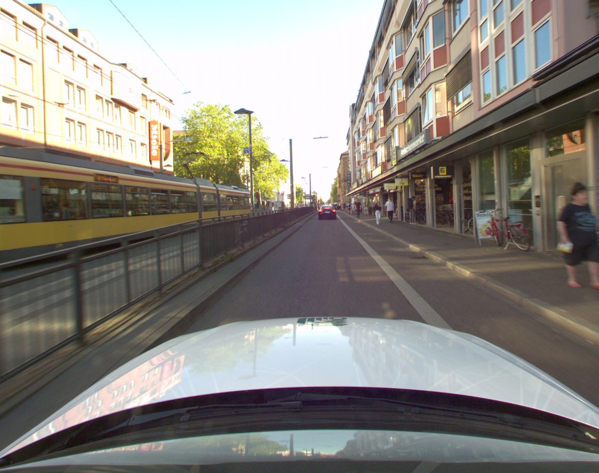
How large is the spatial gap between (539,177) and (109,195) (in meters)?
13.8

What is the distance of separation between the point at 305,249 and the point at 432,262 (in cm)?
431

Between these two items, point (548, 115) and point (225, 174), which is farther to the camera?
point (225, 174)

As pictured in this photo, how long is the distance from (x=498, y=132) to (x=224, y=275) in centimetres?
731

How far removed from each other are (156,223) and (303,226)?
32.3 ft

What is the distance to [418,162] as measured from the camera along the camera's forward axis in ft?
44.3

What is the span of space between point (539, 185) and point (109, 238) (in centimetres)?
1379

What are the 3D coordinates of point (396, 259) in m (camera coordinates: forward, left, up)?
(8.48, -2.75, -0.62)

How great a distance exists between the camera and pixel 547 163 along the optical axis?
672 centimetres

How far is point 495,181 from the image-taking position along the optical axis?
8.78m

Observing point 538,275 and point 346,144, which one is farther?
point 346,144

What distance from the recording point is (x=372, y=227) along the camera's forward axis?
19.9 metres

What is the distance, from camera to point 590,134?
17.6ft

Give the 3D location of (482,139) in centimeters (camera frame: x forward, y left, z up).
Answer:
(784, -506, 261)

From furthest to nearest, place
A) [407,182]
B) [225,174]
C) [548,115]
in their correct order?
[225,174] > [407,182] > [548,115]

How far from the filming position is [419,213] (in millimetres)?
17893

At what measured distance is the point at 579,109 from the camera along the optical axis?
5061 millimetres

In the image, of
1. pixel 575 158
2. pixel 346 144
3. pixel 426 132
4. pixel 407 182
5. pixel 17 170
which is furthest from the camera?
pixel 346 144

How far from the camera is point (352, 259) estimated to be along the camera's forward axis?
28.0 feet

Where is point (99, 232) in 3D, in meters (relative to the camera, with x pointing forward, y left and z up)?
(11.28, 7.01, 0.19)

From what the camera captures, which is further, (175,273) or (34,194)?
(34,194)

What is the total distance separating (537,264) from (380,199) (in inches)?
901

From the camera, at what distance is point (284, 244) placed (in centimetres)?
1225
